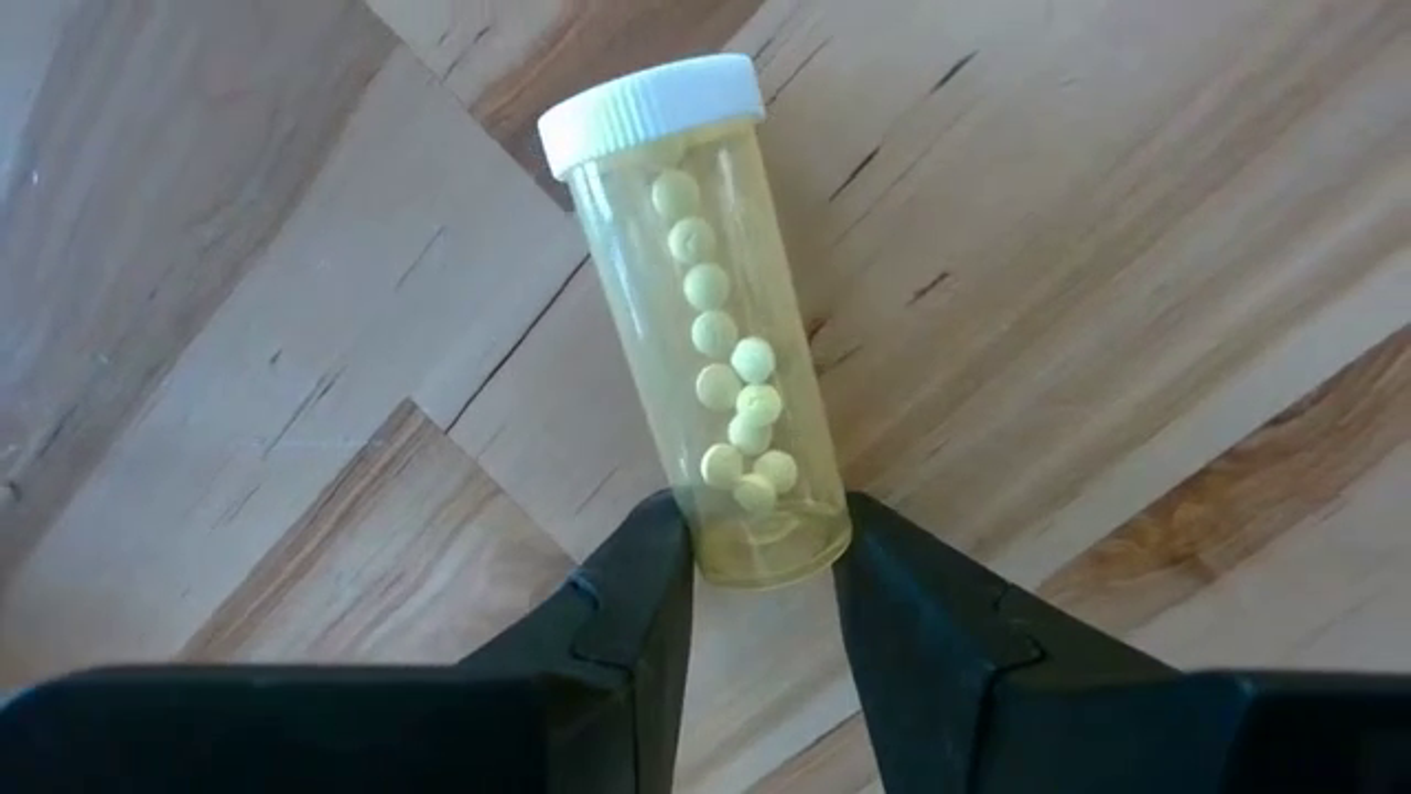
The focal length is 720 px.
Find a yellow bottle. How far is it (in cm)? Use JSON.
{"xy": [649, 140], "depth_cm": 8.0}
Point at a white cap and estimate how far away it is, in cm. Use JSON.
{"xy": [693, 91], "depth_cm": 7.9}
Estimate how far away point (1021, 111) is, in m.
0.089
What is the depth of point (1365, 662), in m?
0.101
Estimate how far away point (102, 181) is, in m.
0.115
